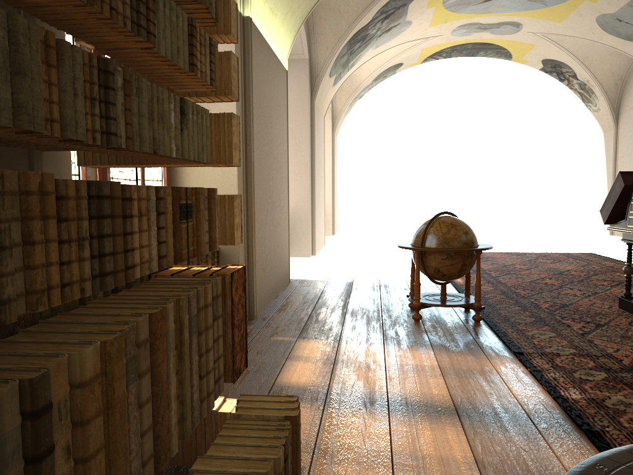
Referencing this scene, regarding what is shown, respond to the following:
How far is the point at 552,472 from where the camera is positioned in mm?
3302

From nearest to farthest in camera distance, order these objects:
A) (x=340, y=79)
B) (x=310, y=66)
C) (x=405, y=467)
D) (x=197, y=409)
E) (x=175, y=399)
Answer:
(x=175, y=399) → (x=197, y=409) → (x=405, y=467) → (x=310, y=66) → (x=340, y=79)

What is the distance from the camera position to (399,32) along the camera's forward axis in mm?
17392

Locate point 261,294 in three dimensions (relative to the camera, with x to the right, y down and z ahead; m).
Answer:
(-0.80, 0.66, 7.89)

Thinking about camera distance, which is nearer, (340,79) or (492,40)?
(340,79)

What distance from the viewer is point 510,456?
351 centimetres

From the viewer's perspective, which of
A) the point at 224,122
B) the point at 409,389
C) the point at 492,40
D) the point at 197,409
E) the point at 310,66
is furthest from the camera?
the point at 492,40

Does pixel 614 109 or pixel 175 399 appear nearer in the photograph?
pixel 175 399

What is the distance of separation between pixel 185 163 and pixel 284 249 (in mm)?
7234

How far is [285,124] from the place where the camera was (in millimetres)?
10073

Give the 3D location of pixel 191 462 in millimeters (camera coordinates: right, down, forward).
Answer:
(-754, 1298, 3319)

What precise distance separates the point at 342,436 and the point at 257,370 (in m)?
1.64

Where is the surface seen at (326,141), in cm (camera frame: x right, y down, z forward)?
(41, -433, 2230)

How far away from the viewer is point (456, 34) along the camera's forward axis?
65.0 feet

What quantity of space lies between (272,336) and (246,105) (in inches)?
119

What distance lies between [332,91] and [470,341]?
1274 cm

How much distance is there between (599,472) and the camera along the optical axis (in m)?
1.36

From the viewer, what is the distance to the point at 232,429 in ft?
8.57

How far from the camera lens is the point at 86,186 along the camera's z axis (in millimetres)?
1423

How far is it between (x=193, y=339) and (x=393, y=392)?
9.16 feet

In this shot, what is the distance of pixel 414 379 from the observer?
16.4 ft

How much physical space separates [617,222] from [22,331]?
7.88 metres
